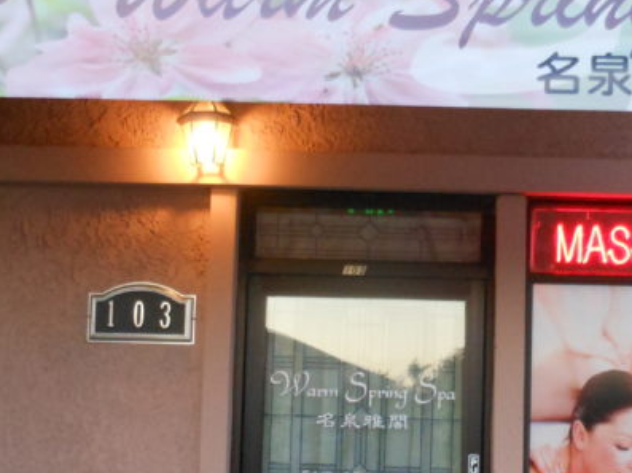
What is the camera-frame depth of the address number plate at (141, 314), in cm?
494.8
